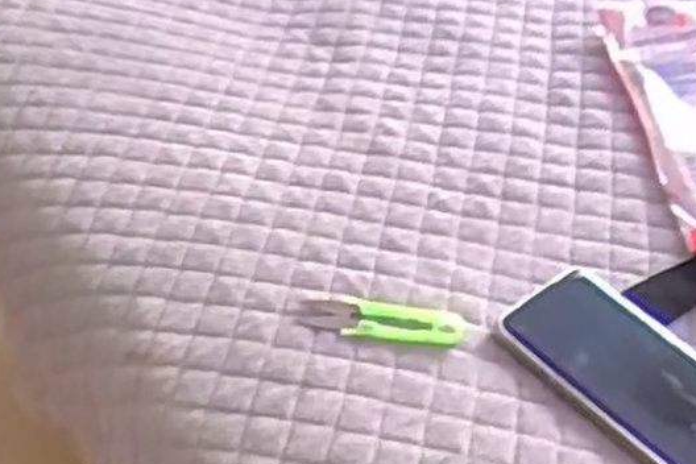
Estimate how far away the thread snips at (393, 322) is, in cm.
58.4
